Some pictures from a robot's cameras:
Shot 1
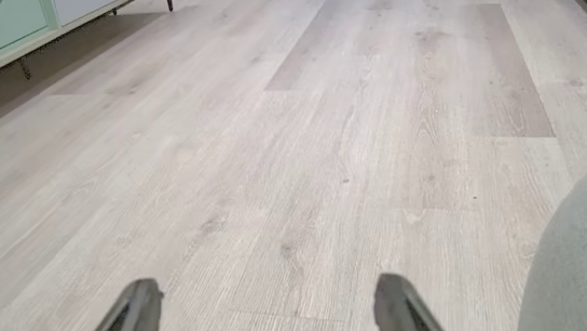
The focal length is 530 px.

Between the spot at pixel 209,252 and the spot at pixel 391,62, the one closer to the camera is the spot at pixel 209,252.
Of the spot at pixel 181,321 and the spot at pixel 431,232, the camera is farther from the spot at pixel 431,232.
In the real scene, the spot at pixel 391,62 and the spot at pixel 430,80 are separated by 200 millimeters, point to point.
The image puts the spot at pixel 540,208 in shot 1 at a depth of 936 millimeters.
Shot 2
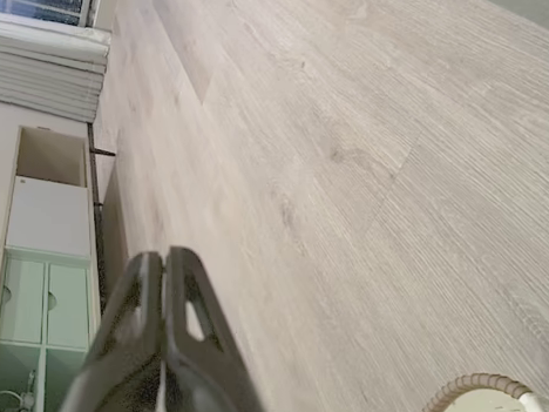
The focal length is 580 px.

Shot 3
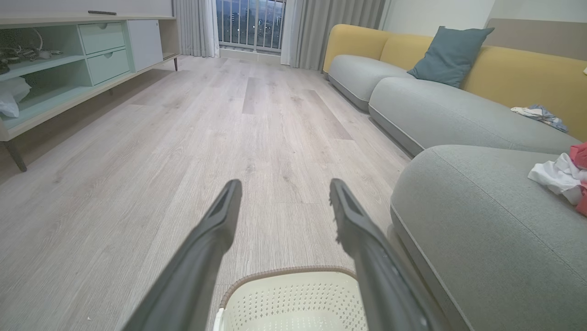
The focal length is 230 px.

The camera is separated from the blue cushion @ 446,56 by 1629 millimeters.
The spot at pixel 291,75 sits 2981 millimeters from the camera.
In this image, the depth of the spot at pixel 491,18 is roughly 1708 millimeters.
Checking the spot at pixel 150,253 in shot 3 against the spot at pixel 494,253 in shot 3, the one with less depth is the spot at pixel 494,253 in shot 3.
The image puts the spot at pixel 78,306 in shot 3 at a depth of 468 millimeters.
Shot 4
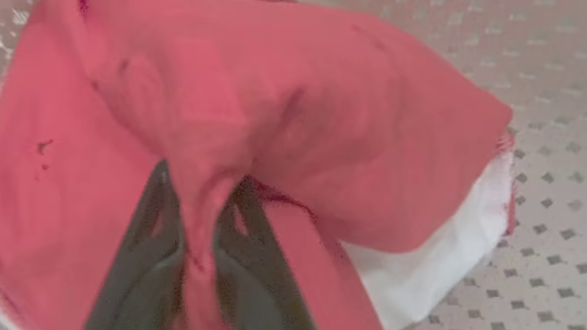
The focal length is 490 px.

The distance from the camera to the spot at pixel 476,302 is 240 millimeters.
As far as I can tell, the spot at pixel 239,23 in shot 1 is 2317 millimeters from the camera.
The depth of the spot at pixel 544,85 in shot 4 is 207 millimeters.
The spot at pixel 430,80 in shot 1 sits 1523 millimeters from the camera.
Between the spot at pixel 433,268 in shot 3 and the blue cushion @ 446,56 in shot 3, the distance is 1711 millimeters.
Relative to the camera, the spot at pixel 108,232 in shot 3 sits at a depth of 637 millimeters.
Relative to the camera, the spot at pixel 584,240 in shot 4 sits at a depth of 215 millimeters.
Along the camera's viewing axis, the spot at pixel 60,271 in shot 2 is 1899 millimeters out.
